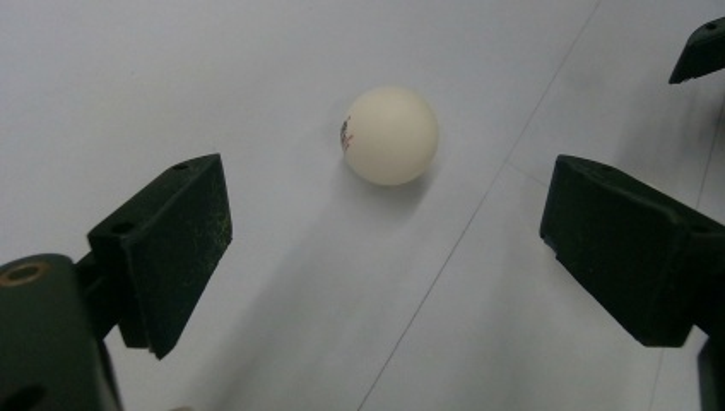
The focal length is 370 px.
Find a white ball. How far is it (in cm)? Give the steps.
Pixel: (389, 132)
Edges: (389, 88), (389, 184)
Apparent size = 184 − 88 = 96 px
Actual size ≈ 3.7 cm
Distance = focal length × actual size / apparent size = 370 × 3.7 / 96 = 14.3 cm
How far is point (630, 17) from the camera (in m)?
0.254
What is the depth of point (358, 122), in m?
0.140
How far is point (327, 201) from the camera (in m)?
0.159
